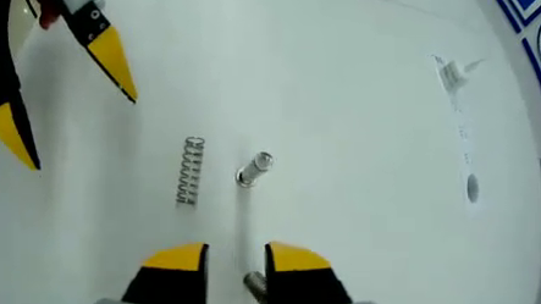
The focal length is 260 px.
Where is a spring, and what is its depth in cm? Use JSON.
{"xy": [193, 144], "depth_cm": 20.6}
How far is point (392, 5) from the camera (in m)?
0.351
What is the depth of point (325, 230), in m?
0.198
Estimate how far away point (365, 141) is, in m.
0.237
